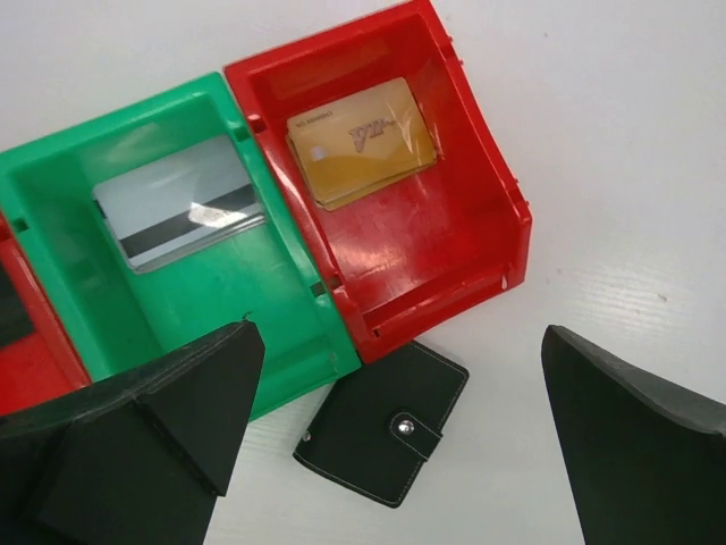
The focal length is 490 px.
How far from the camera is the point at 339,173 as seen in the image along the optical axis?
1.079 ft

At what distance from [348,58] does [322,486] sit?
0.27m

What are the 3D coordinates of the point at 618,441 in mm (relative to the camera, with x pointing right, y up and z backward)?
(48, -32, -87)

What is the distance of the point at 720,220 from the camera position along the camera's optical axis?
36.6cm

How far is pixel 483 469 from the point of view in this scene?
0.35m

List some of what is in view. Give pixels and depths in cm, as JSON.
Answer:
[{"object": "green bin", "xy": [211, 284], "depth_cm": 33.3}]

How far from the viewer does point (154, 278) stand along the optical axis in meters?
0.33

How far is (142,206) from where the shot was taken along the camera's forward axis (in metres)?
0.32

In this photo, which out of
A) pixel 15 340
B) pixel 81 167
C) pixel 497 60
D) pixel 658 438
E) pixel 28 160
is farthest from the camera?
pixel 497 60

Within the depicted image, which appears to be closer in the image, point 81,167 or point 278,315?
point 81,167

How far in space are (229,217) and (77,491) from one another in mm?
256

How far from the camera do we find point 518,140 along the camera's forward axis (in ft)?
1.16

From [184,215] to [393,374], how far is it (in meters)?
0.17

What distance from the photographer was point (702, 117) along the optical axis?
1.203 feet

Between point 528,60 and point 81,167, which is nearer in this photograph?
point 81,167

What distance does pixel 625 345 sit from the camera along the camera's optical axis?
35.7cm

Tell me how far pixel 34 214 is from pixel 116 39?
0.14 metres

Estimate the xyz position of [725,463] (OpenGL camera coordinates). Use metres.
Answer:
(0.044, -0.023, -0.055)
